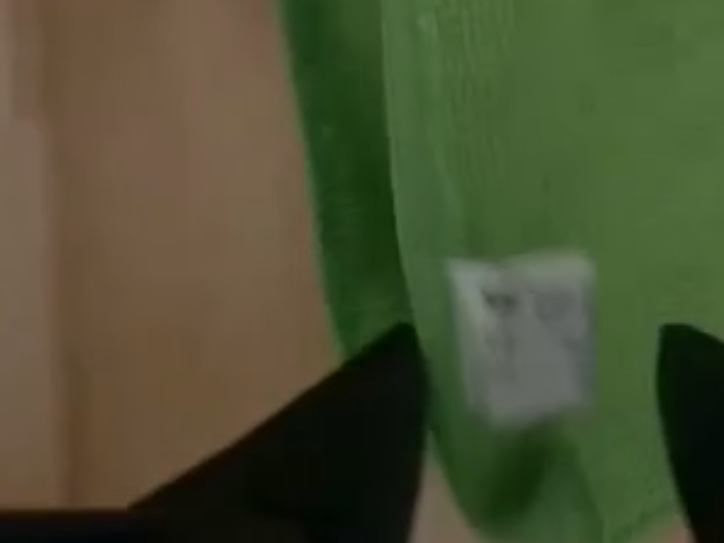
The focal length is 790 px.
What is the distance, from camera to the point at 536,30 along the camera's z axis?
129 mm

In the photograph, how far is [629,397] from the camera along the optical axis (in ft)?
0.443

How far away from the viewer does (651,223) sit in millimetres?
134

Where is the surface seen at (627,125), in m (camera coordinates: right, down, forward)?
(0.046, -0.025, 0.133)

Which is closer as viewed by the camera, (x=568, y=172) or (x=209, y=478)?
(x=209, y=478)

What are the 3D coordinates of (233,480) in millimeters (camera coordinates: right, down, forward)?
(-10, 17, 66)

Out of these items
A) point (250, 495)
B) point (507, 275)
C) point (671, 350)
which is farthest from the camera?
point (507, 275)

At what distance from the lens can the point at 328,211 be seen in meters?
0.132

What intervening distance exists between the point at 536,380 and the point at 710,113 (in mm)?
58

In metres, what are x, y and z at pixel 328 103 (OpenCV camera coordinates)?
(-0.005, -0.028, 0.131)

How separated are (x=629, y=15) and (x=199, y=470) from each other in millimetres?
105

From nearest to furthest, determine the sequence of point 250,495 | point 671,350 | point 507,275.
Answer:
point 250,495 → point 671,350 → point 507,275

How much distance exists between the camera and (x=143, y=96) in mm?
134

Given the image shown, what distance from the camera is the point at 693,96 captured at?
13.3 cm

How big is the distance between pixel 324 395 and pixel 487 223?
57 mm

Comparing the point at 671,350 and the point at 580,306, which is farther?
the point at 580,306

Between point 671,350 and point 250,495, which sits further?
point 671,350

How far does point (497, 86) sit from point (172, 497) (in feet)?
0.288

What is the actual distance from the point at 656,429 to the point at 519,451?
26 mm

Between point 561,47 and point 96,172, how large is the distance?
7.9cm

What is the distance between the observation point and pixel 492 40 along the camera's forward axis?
0.128 meters

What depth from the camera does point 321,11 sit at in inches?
5.11

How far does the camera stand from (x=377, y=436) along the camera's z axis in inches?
2.90
